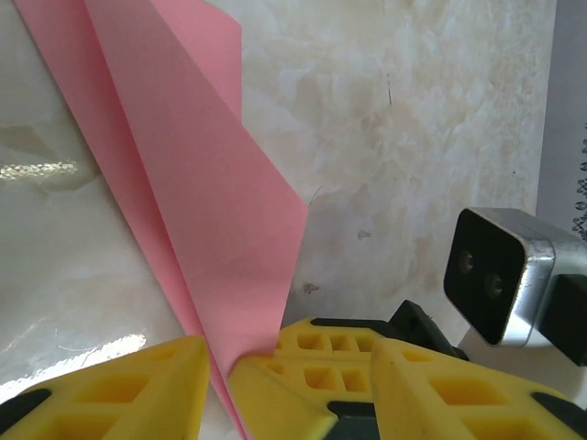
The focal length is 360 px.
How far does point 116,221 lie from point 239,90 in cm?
7.2

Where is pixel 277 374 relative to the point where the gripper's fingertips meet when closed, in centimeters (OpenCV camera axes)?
(-0.4, 1.6, 2.6)

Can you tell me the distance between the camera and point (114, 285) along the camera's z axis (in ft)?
0.41

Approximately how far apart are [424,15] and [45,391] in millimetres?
284

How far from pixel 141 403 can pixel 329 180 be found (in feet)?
0.51

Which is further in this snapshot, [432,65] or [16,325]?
[432,65]

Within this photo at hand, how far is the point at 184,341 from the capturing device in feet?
0.28

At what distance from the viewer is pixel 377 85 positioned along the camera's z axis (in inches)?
8.53

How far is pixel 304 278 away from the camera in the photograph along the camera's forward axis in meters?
0.19

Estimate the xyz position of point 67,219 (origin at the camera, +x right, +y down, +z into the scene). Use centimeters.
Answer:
(-6.9, -0.1, 11.3)

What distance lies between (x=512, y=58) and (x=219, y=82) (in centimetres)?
37.1

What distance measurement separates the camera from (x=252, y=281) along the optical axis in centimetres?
13.4

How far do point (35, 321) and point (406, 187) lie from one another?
8.86 inches

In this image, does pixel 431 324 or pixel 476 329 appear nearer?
pixel 476 329

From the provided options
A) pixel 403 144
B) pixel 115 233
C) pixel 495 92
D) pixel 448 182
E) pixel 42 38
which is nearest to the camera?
pixel 42 38

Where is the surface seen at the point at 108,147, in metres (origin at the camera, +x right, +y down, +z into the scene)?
(-0.059, -0.025, 0.118)

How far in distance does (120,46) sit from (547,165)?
0.61m

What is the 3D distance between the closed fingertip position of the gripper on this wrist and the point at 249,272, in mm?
45

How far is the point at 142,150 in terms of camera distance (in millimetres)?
120

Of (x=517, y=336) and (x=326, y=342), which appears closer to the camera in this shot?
(x=517, y=336)

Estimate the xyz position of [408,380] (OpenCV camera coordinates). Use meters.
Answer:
(0.023, 0.030, 0.069)

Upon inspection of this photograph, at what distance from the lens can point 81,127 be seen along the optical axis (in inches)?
4.39

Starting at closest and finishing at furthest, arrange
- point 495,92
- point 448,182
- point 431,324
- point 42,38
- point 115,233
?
point 42,38 → point 115,233 → point 431,324 → point 448,182 → point 495,92

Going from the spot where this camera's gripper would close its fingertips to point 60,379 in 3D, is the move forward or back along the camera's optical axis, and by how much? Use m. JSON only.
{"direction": "back", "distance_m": 0.025}

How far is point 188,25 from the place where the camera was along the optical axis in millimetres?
130

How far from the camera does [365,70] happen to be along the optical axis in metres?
0.21

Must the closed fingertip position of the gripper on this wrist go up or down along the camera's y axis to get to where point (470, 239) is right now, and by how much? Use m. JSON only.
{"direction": "up", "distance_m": 0.028}
